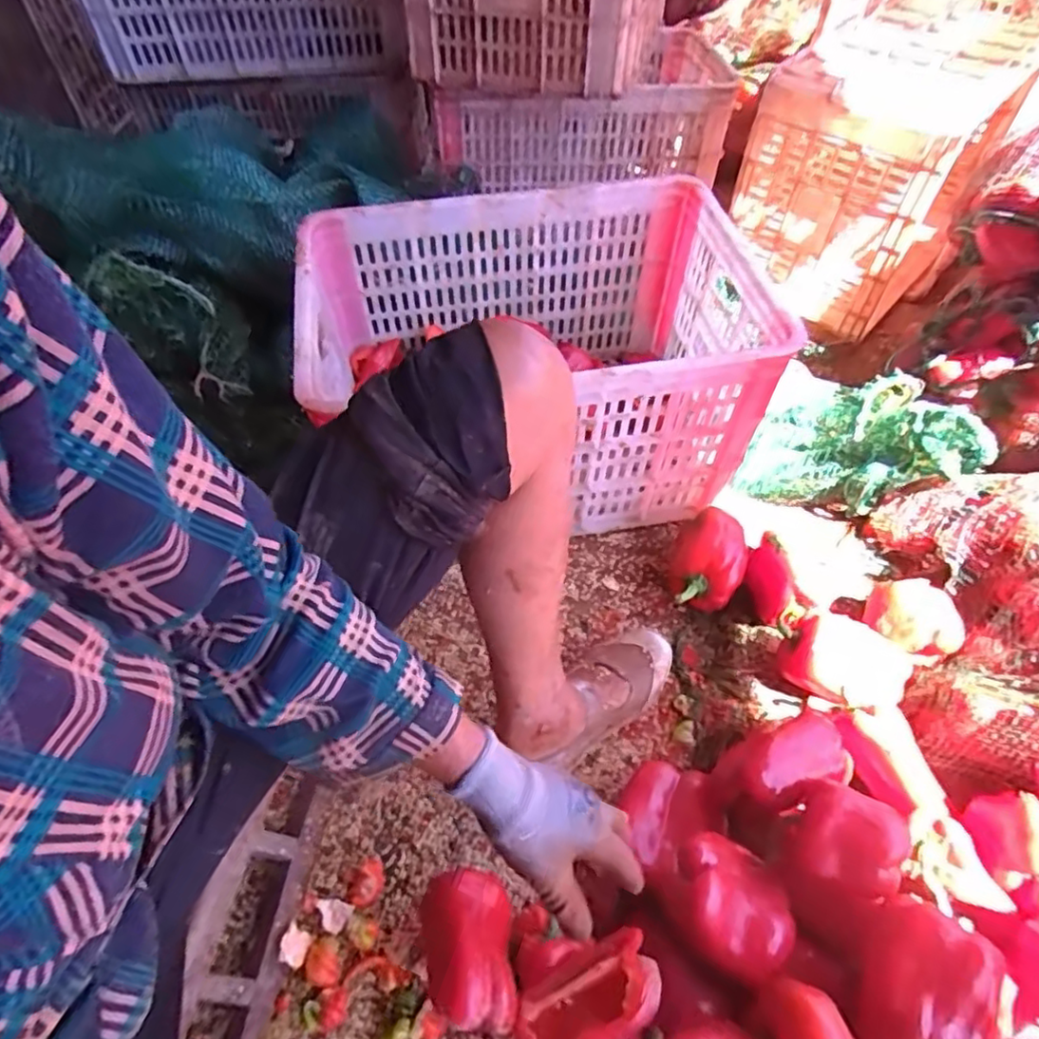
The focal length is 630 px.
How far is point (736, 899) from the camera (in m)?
0.501
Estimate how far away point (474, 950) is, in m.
0.497
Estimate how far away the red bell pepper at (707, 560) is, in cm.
78.5
